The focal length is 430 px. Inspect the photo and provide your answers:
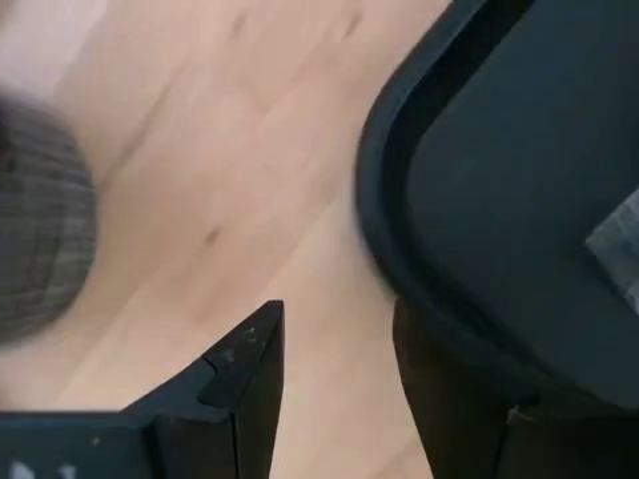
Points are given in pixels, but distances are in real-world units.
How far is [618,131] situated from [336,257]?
123 millimetres

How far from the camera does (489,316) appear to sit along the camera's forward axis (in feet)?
0.583

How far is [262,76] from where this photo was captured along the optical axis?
0.193 meters

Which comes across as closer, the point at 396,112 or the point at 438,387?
the point at 438,387

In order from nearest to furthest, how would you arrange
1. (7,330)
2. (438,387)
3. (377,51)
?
(438,387), (7,330), (377,51)

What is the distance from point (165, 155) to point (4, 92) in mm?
94

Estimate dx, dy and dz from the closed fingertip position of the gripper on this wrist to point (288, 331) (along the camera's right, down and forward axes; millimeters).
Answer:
(-19, 20, 79)

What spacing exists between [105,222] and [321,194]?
0.103m

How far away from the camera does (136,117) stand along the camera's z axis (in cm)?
19.9

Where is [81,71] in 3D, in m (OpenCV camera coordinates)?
(-0.115, -0.081, 0.203)

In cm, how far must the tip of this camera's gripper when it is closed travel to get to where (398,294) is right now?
7.5

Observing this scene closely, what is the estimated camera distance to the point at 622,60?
176 millimetres

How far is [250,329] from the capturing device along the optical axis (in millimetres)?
83

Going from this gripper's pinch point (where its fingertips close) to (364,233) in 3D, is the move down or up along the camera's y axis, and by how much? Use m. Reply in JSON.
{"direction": "up", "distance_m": 0.023}

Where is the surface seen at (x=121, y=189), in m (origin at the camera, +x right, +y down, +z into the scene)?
(-0.093, -0.024, 0.199)

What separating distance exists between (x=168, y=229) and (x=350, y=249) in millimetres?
84

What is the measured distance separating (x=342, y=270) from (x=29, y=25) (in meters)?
0.195

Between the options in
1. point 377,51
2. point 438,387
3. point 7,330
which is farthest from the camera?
point 377,51

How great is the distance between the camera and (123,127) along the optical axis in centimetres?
19.9

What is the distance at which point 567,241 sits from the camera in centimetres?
17.6

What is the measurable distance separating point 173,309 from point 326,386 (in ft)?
0.254

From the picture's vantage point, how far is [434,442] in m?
0.083

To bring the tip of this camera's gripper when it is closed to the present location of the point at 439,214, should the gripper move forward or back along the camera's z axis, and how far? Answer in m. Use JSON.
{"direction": "forward", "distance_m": 0.072}

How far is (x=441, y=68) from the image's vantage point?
17.4 cm

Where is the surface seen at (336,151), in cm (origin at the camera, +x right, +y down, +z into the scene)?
(0.7, -3.8, 18.8)

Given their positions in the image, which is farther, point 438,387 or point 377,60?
point 377,60

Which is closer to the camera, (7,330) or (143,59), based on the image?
(7,330)
